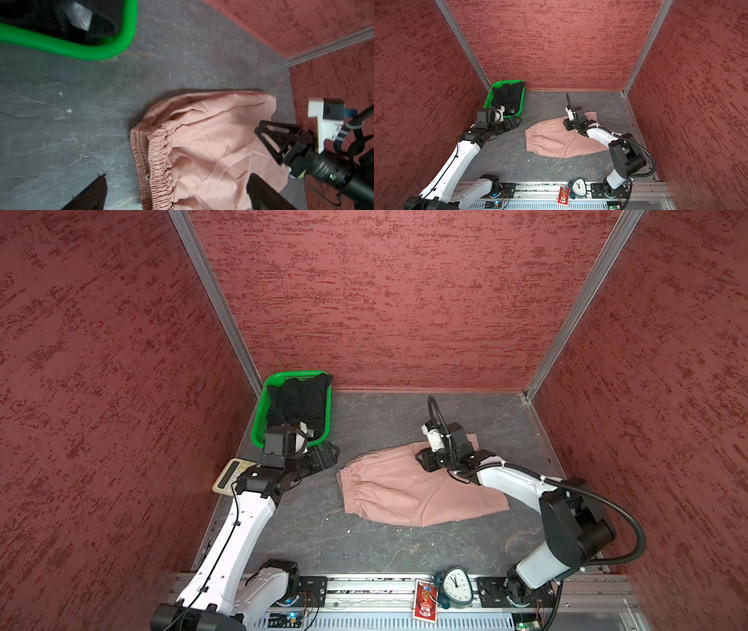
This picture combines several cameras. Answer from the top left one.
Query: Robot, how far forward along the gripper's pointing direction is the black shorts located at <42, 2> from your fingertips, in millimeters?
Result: 148 mm.
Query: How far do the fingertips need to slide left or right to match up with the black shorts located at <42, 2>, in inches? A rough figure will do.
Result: Left by 6 in.
